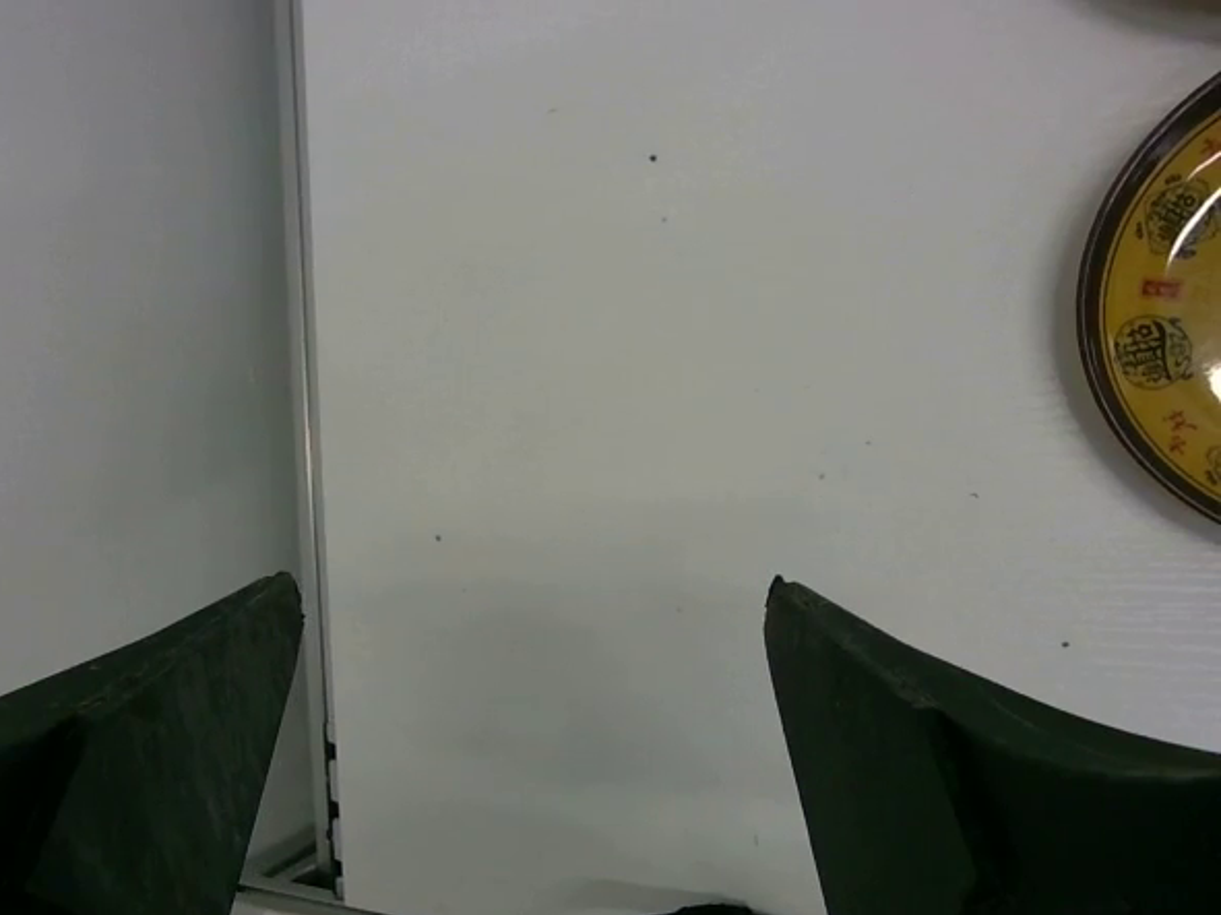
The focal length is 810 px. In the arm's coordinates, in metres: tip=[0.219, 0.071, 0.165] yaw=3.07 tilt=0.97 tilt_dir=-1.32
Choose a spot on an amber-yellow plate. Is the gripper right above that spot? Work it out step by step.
Amber-yellow plate: at (1149, 279)
Where the gripper would land: (733, 556)
Offset right in the picture: about 0.125 m
Offset up in the picture: about 0.082 m
Picture right, in the arm's axes = (cos(yaw), sin(yaw)) = (cos(3.07), sin(3.07)) = (-0.997, 0.072)
Picture up, in the arm's axes = (-sin(yaw), cos(yaw)) = (-0.072, -0.997)
Move = offset right * picture right + offset up * picture up = 0.125 * (-0.997, 0.072) + 0.082 * (-0.072, -0.997) = (-0.131, -0.073) m
New position = tip + move = (0.219, 0.071) + (-0.131, -0.073) = (0.088, -0.002) m
Length of the move = sqrt((-0.131)^2 + (-0.073)^2) = 0.150 m
Lined up (within 0.02 m)? 0.150 >= 0.02, so no
